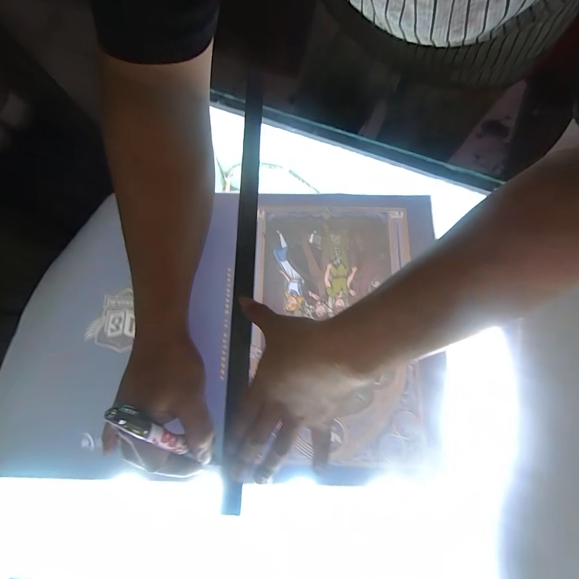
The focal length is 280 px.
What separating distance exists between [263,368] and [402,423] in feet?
0.506

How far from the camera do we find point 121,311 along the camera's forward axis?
0.308 m

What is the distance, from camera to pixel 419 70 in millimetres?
407

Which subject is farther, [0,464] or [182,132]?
[0,464]

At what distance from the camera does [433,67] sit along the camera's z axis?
39.4cm

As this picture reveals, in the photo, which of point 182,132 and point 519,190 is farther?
point 182,132

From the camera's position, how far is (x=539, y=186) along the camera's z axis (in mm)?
180

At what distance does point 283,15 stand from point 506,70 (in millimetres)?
387

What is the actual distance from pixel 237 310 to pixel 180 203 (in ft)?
0.410

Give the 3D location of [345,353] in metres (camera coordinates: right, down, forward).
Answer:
(0.041, 0.047, 0.205)

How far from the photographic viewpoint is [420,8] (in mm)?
191

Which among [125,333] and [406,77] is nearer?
[125,333]

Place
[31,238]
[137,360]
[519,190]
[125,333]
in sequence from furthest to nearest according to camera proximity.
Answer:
[31,238]
[125,333]
[137,360]
[519,190]

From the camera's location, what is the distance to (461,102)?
0.425 m

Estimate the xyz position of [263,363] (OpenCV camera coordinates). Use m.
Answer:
(-0.024, 0.070, 0.261)

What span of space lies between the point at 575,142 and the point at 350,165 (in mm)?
296

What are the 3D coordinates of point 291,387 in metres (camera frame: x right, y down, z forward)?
(0.002, 0.083, 0.234)

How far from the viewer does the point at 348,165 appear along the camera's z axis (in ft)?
1.438

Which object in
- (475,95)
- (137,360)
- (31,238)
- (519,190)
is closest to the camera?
(519,190)

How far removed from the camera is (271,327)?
275 mm

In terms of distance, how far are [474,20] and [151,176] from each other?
0.278m

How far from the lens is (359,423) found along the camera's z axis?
0.285 metres

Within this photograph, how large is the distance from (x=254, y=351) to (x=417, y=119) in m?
0.486
